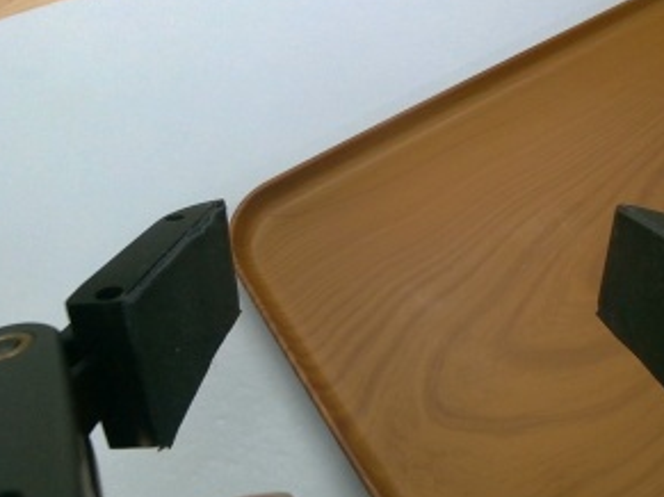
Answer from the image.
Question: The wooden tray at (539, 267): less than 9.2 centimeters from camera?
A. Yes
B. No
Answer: B. No

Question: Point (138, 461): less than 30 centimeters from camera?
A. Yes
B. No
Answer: A. Yes

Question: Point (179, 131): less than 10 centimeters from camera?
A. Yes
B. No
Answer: B. No

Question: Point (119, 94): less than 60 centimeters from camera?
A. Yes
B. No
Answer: A. Yes

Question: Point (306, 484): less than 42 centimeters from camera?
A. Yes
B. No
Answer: A. Yes

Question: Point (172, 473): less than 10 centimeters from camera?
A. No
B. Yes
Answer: A. No

